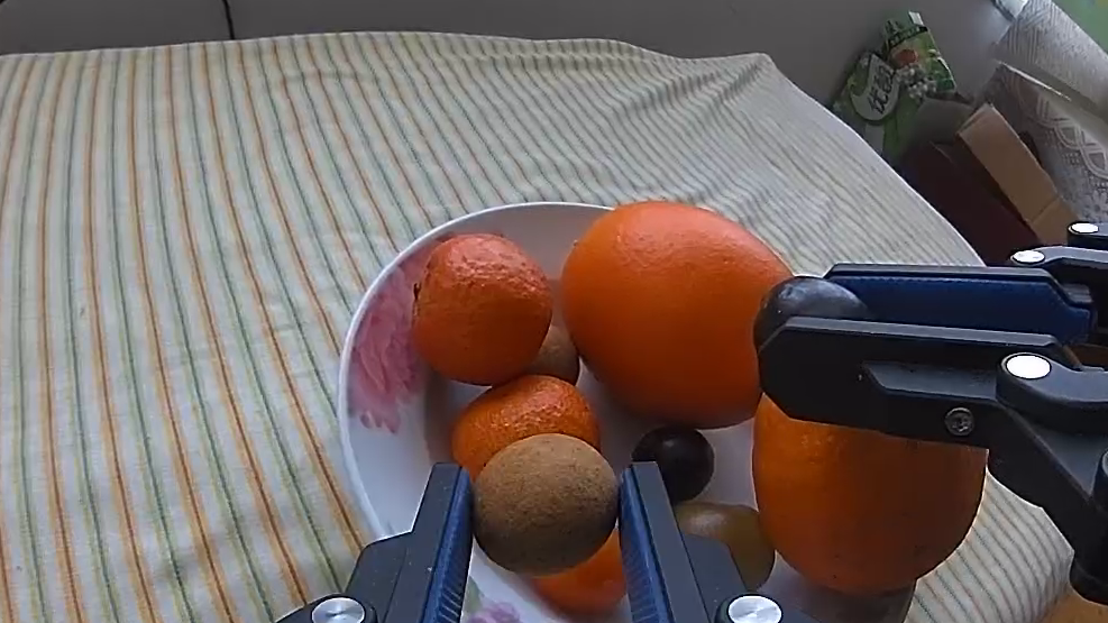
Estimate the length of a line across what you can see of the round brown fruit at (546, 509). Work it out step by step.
Real size ≈ 2.5 cm
Edge pixels: (546, 433), (546, 574)
Apparent size = 574 - 433 = 141 px
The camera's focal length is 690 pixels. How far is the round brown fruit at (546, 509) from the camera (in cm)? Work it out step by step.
Depth = focal length * real size / apparent size = 690 * 2.5 / 141 = 12.2 cm
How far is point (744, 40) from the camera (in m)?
0.72
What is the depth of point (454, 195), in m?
0.29
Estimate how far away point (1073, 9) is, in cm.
93.3
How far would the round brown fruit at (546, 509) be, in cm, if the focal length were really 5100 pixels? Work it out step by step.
Depth = focal length * real size / apparent size = 5100 * 2.5 / 141 = 90.4 cm
